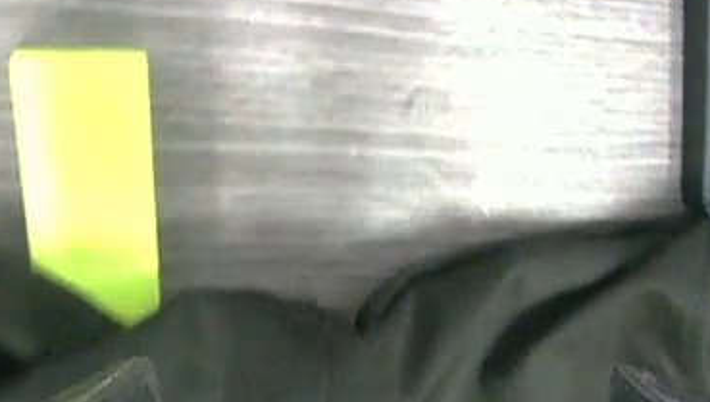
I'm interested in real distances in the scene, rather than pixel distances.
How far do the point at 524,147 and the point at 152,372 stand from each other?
103 millimetres

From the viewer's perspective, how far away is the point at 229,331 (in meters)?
0.17

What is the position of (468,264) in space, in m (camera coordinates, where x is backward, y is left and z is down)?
(-0.202, -0.028, 0.016)

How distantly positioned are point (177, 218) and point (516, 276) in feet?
0.27

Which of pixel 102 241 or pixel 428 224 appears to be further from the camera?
pixel 428 224

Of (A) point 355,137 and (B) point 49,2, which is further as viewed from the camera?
(A) point 355,137

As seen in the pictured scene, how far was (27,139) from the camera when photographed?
162mm

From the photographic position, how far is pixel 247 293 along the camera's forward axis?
0.615ft

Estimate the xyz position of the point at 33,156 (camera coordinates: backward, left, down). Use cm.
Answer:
(-16.3, 6.1, -0.8)

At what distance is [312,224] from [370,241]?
0.58 inches

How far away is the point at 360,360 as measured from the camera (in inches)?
7.15

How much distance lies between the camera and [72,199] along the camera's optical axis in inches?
6.54

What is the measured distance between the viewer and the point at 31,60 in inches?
6.28

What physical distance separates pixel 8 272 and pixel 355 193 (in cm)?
7.5

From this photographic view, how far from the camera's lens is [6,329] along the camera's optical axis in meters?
0.16

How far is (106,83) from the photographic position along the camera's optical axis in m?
0.16

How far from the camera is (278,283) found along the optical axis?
7.67 inches

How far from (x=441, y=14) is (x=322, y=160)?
42mm

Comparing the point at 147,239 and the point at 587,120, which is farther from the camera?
the point at 587,120

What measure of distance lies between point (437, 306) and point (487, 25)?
6.6 centimetres

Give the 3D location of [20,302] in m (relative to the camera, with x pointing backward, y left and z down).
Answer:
(-0.163, 0.065, 0.020)
